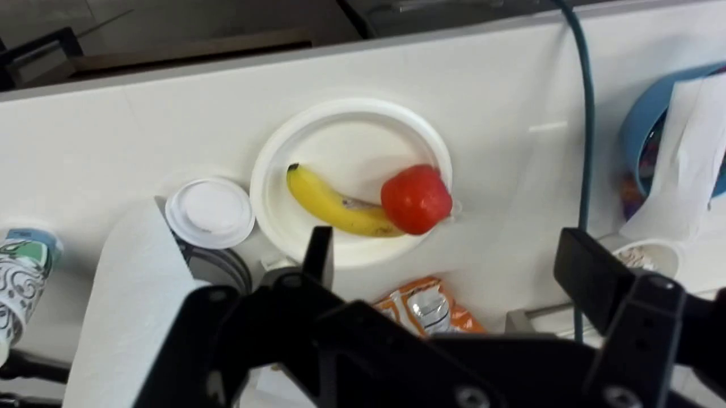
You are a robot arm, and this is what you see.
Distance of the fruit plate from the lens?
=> Around 0.445 m
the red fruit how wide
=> Around 0.068 m
